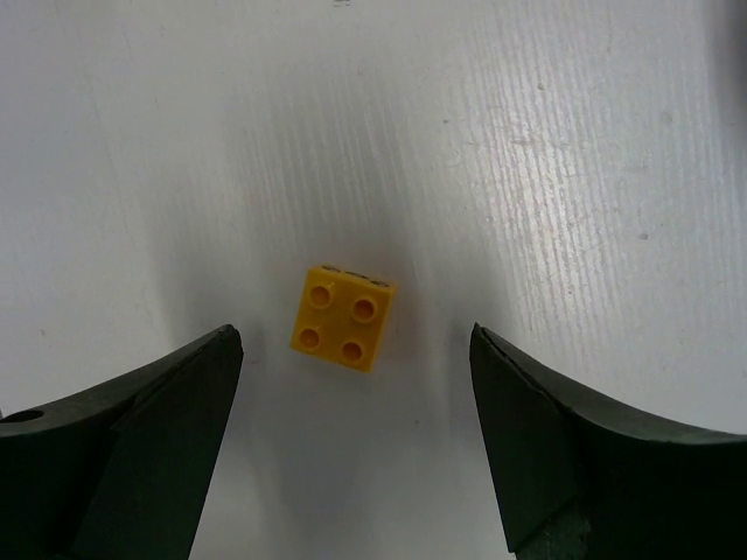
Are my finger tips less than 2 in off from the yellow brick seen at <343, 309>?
yes
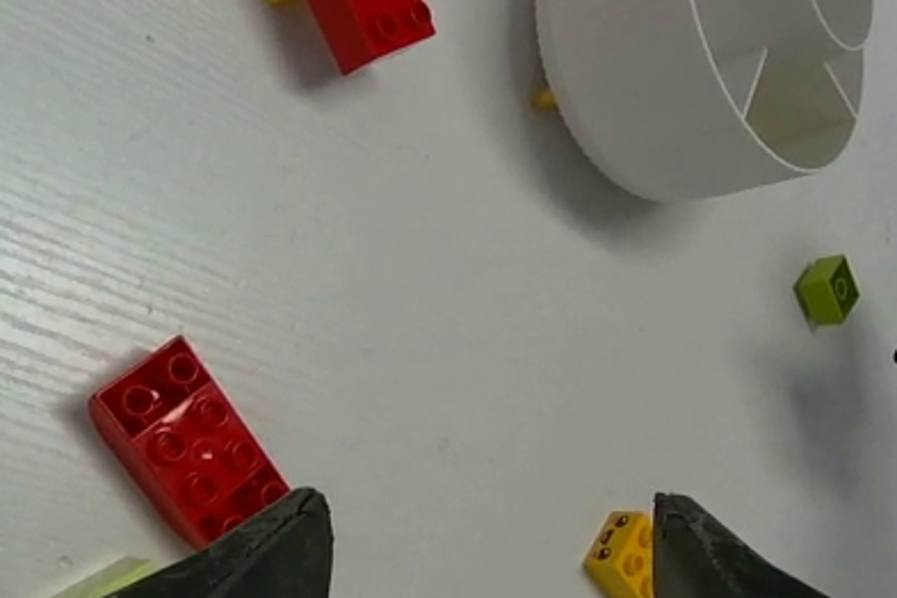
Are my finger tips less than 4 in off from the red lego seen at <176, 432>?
no
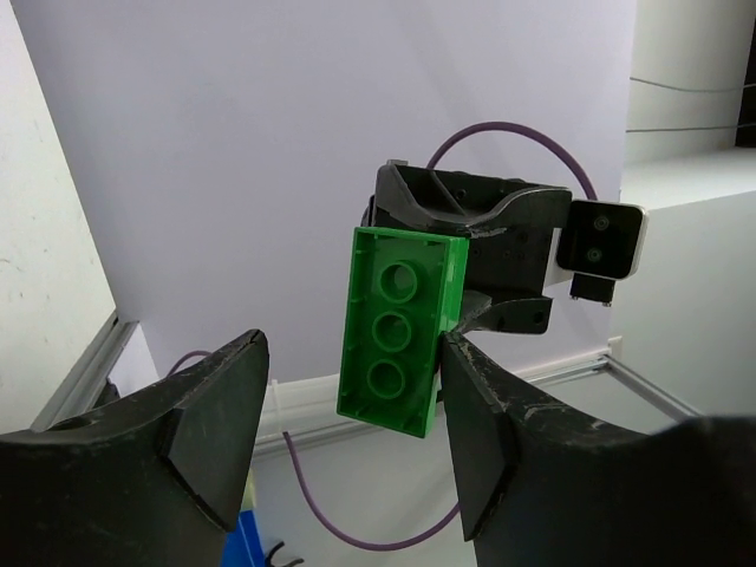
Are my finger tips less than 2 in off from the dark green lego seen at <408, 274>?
yes
